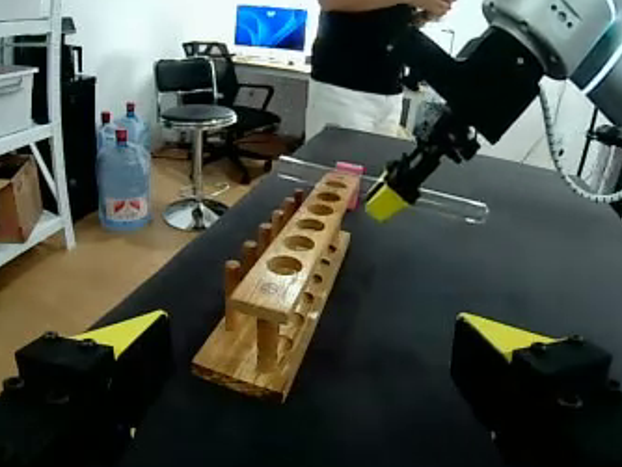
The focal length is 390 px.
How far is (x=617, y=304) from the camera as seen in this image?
37.5 cm

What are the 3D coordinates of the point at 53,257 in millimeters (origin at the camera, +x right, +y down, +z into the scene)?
(-1141, 148, 1478)

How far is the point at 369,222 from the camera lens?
1.687ft

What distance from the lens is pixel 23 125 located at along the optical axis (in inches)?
45.35

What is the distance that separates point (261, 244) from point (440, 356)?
0.172m

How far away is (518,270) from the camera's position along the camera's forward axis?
0.438 m

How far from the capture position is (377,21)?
3.340ft

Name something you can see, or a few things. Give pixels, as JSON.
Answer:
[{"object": "tube", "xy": [432, 205]}]

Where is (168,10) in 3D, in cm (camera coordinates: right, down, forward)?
(-96.9, -146.4, 219.0)

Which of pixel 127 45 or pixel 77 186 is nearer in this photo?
pixel 77 186

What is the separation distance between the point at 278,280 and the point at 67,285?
1494 millimetres

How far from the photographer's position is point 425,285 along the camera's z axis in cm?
39.7

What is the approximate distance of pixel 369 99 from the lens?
3.777ft

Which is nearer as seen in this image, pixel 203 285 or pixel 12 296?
pixel 203 285

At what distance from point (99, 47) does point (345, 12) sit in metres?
1.604

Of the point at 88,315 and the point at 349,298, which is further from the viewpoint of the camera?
the point at 88,315

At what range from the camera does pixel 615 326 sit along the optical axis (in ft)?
1.102

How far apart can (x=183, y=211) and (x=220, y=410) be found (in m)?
1.879
